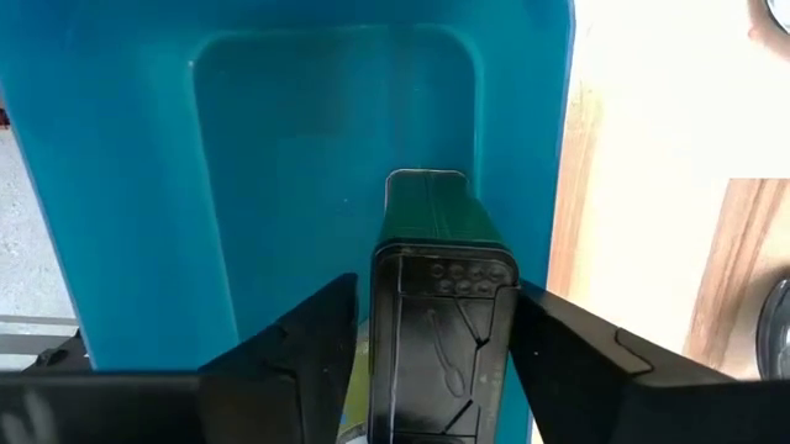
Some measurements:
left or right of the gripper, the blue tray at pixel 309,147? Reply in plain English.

I'm going with left.

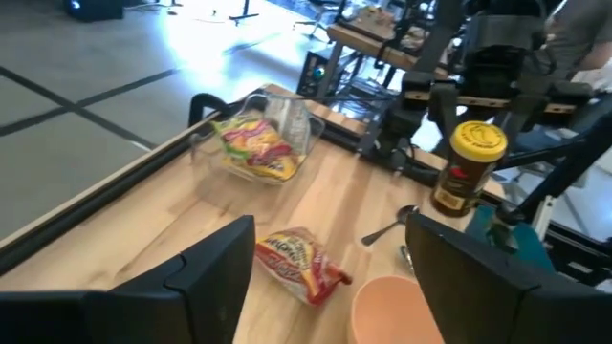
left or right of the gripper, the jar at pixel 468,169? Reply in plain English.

I'm going with right.

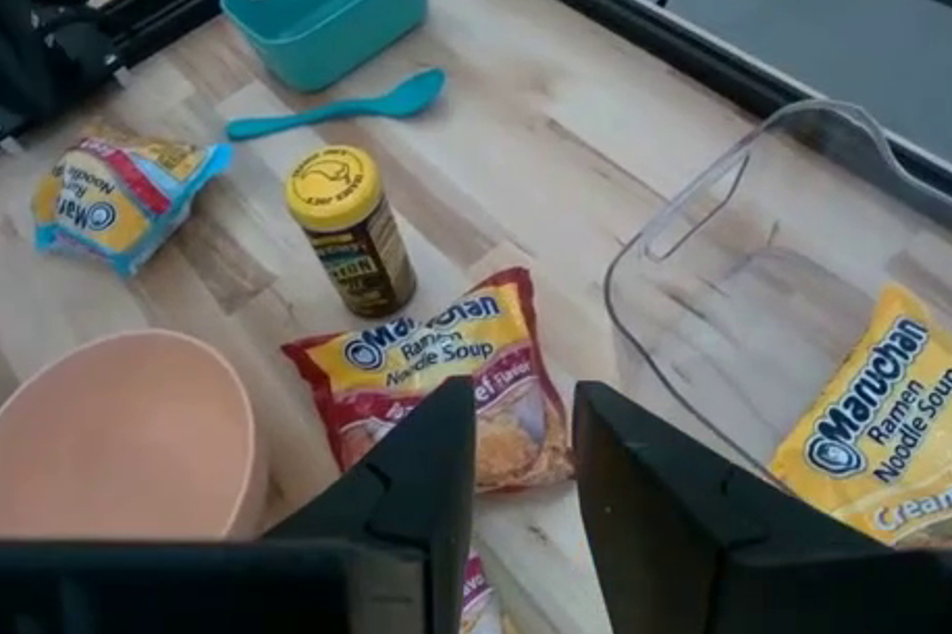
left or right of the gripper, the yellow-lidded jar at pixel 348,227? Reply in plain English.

I'm going with left.

